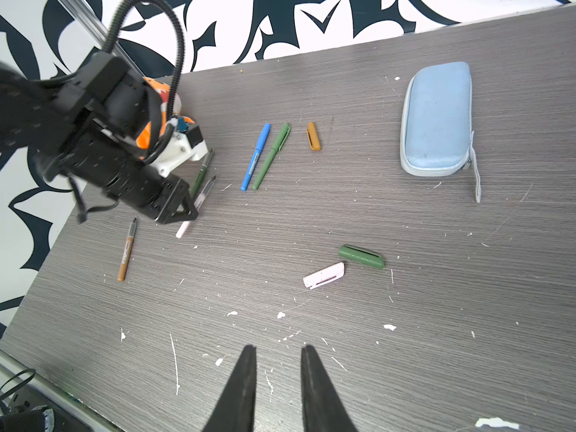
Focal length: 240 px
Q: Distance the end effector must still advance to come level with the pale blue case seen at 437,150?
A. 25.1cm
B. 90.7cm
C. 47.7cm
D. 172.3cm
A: A. 25.1cm
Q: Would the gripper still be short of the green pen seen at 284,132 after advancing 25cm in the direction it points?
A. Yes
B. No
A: A. Yes
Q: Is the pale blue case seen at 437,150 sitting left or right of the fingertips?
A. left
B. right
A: B. right
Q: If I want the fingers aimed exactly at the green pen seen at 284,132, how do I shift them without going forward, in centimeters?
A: Right 1.4cm / up 1.8cm
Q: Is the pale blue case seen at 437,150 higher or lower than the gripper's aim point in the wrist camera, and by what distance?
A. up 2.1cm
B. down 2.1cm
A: A. up 2.1cm
